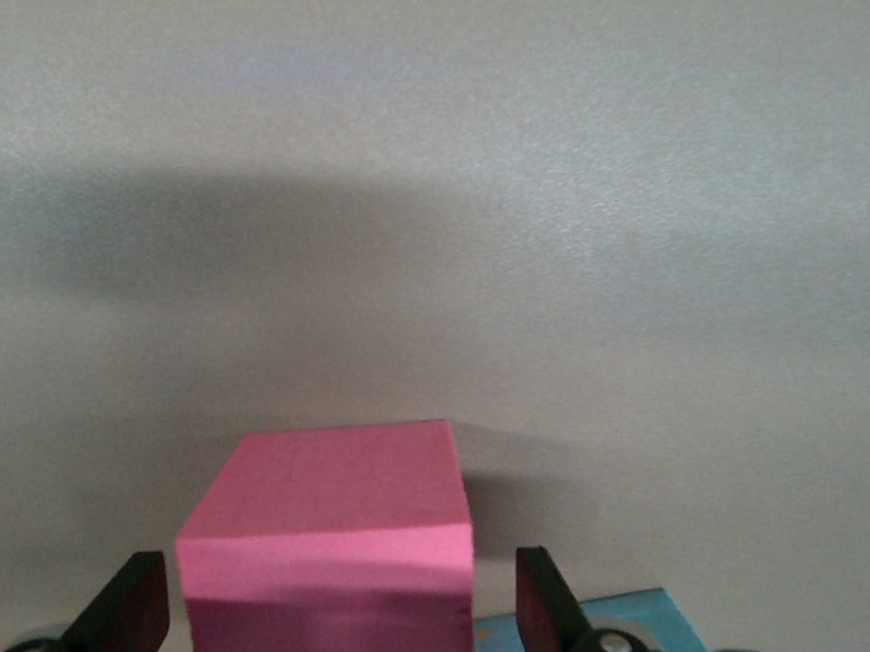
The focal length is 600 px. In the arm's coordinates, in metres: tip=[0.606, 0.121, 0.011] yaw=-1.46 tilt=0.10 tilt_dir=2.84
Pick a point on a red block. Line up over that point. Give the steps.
Red block: pixel (325, 538)
Where the gripper would land: (342, 557)
Gap right in the picture ≈ 0.001 m
Gap up in the picture ≈ 0.029 m
Picture right, in the arm's axes = (cos(yaw), sin(yaw)) = (cos(-1.46), sin(-1.46)) = (0.111, -0.994)
Picture up, in the arm's axes = (-sin(yaw), cos(yaw)) = (0.994, 0.111)
Move = gap right * picture right + gap up * picture up = 0.001 * (0.111, -0.994) + 0.029 * (0.994, 0.111) = (0.029, 0.002) m
Target = tip + move = (0.606, 0.121) + (0.029, 0.002) = (0.635, 0.123) m
Distance to move = sqrt(0.029^2 + 0.002^2) = 0.029 m
Lined up before moving (within 0.02 m)? 0.029 >= 0.02, so no
